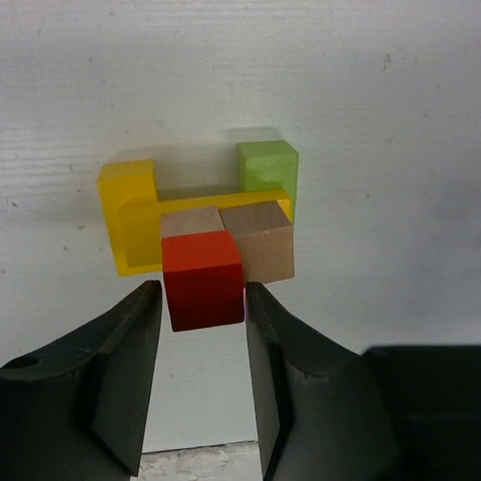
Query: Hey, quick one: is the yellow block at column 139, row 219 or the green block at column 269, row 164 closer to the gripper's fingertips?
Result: the yellow block
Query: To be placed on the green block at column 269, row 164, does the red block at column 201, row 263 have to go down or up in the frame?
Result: up
